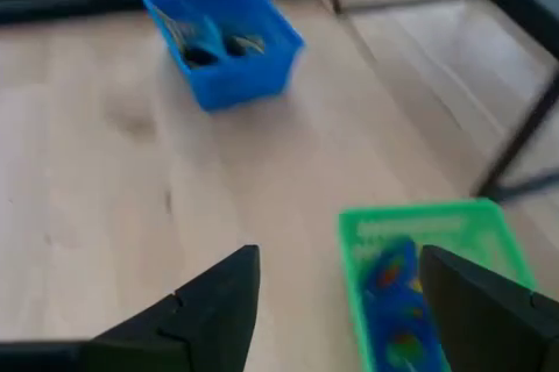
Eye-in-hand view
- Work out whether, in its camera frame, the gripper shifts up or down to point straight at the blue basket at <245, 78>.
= up
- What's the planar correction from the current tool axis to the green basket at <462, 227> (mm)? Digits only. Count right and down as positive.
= (98, 58)
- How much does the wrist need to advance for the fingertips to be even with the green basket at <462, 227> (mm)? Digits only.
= 148
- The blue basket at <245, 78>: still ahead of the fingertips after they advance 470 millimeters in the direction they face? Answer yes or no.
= No.
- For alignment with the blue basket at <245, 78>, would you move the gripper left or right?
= left
